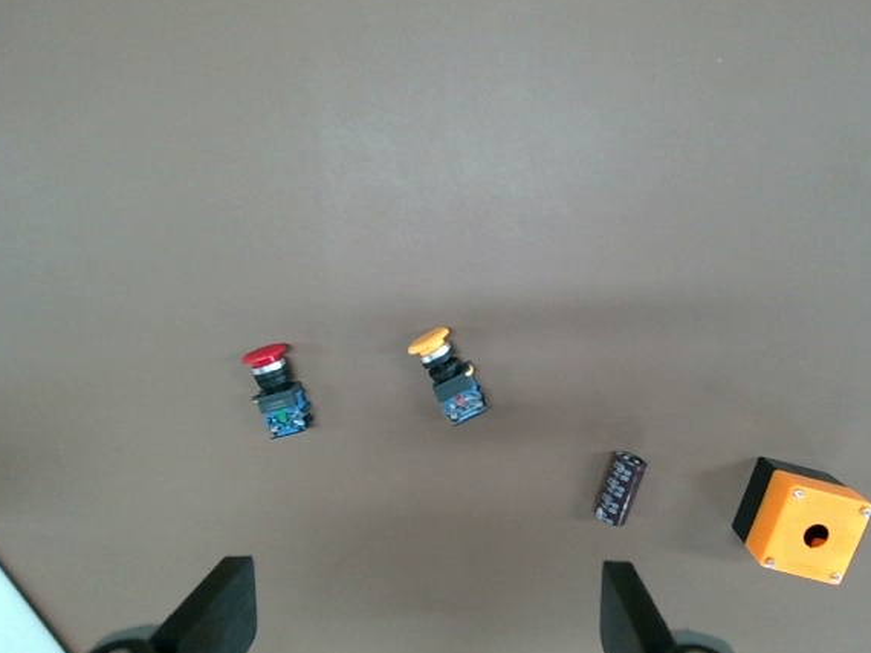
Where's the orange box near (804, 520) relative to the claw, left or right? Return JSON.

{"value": "right"}

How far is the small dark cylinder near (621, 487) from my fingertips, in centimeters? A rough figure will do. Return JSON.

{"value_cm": 39}

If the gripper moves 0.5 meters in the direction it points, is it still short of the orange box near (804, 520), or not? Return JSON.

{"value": false}

